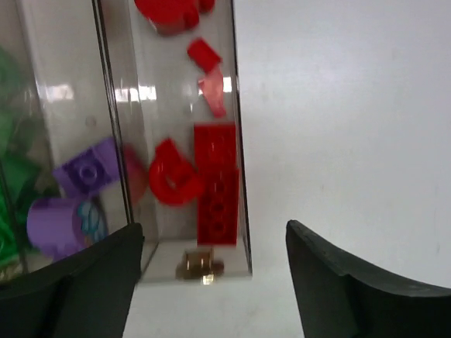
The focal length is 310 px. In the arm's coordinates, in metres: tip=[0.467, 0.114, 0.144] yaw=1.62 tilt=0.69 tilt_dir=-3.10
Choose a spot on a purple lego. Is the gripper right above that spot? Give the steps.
Purple lego: pixel (91, 170)
Spot straight below the gripper: (217, 193)
Error right in the picture ~ -0.095 m
Error up in the picture ~ 0.019 m
Picture right, in the arm's axes = (cos(yaw), sin(yaw)) = (cos(1.62), sin(1.62)) = (-0.049, 0.999)
Picture up, in the arm's axes = (-sin(yaw), cos(yaw)) = (-0.999, -0.049)
Move = error right * picture right + error up * picture up = -0.095 * (-0.049, 0.999) + 0.019 * (-0.999, -0.049) = (-0.014, -0.096) m
Target = tip + move = (0.467, 0.114) + (-0.014, -0.096) = (0.453, 0.018) m
Distance to move = sqrt((-0.014)**2 + (-0.096)**2) = 0.097 m
Lined up (within 0.02 m)? 0.097 >= 0.02, so no
